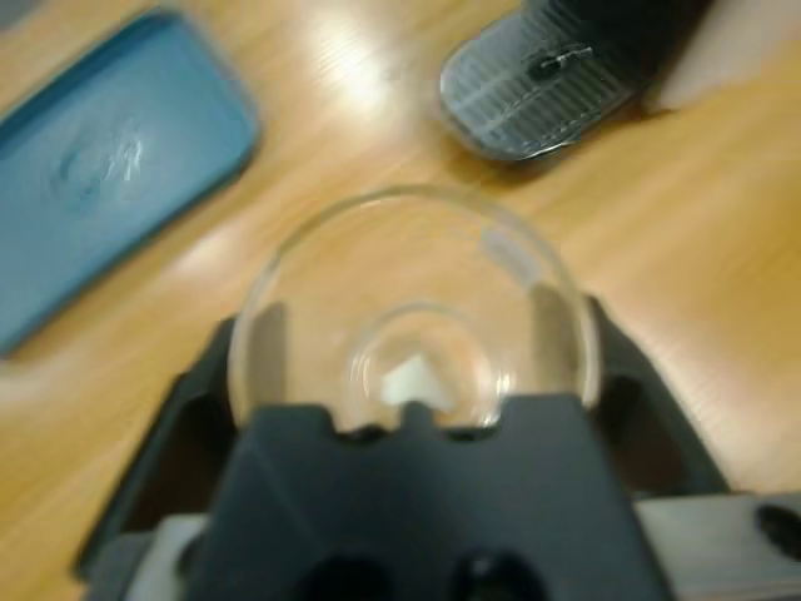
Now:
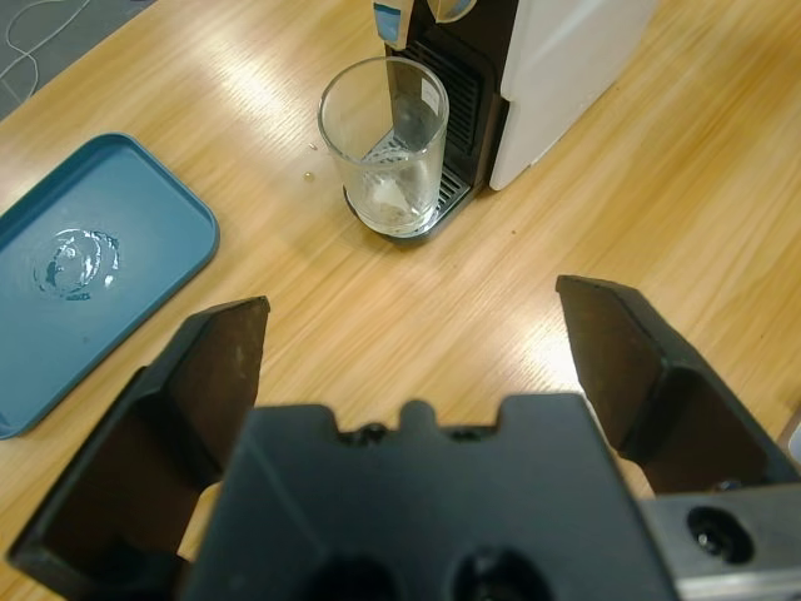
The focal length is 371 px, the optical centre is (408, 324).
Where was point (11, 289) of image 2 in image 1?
[24, 184]
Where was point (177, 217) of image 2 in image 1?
[219, 110]
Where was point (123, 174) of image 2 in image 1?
[168, 57]
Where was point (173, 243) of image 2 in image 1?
[209, 142]
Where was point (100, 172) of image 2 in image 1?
[144, 54]
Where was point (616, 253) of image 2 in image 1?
out of view
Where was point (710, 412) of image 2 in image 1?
on the gripper
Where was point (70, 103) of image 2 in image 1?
out of view
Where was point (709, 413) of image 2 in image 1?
on the gripper
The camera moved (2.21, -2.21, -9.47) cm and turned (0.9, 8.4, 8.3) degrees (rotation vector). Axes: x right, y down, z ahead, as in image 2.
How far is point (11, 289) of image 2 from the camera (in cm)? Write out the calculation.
In image 1: (24, 184)
Lens distortion: too large to triangulate
Depth by eye: about 30.1 cm
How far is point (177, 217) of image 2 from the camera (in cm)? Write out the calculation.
In image 1: (219, 110)
Lens distortion: small
With the camera's turn undone = (219, 110) rotated by (-0.9, -8.4, -8.3) degrees = (114, 133)
Parallax in y = 133 - 217 = -84 px
Pixels from centre = 133 - 324 = -191 px
Depth = (focal length * move down - pixels from centre * move ahead) / parallax = (371 * (-2.21) - (-191) * (-9.47)) / (-84) = (-819.91 - 1808.77) / (-84) = -2628.68 / (-84) = 31.3 cm
